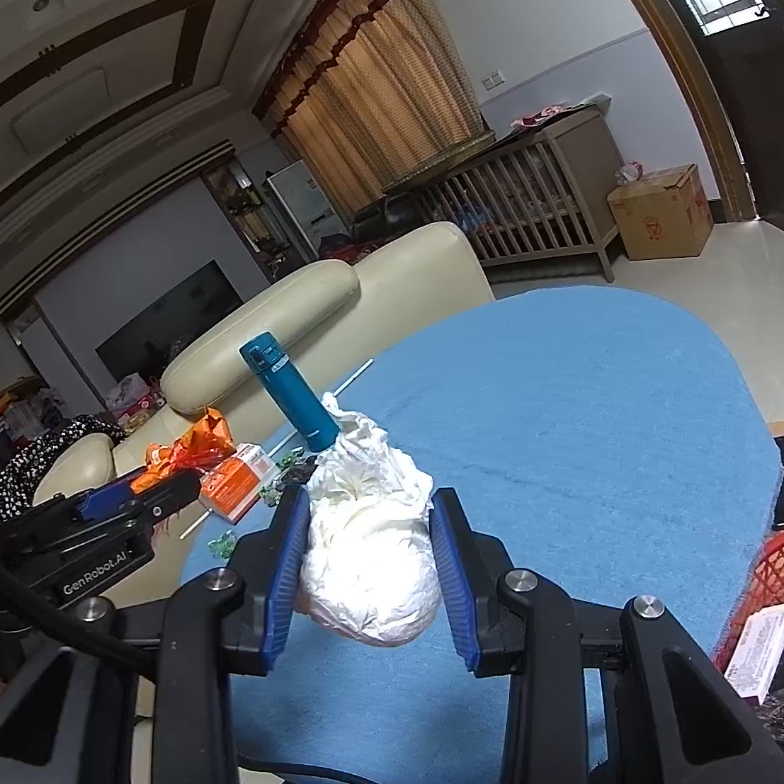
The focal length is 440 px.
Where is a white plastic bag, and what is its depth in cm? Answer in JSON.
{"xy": [370, 583], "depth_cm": 9.7}
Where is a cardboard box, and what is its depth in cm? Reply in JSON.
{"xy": [661, 213], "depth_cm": 161.9}
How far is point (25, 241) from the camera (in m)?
3.289
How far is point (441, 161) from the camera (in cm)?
224.5
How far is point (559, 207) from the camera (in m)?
1.897
